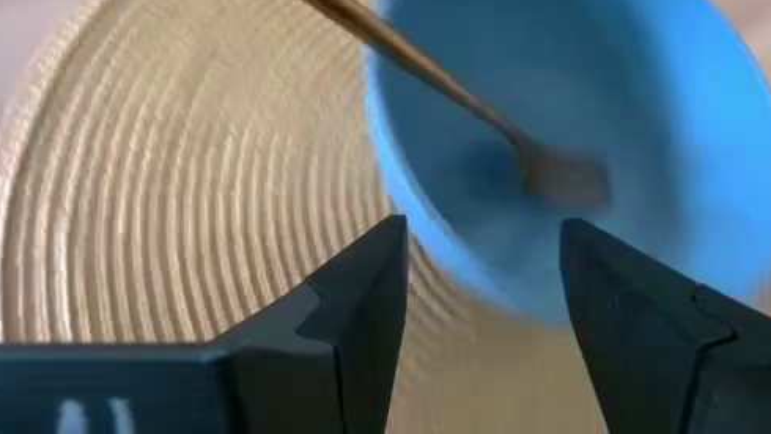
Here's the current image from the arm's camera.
**Question:** Give me the depth of the gold-toned spoon at (x=564, y=176). Answer in centimetres. Number only.
**Answer:** 20.5

**Question:** If you want to line up with the gold-toned spoon at (x=564, y=176), is it a left or a right move?
**Answer:** right

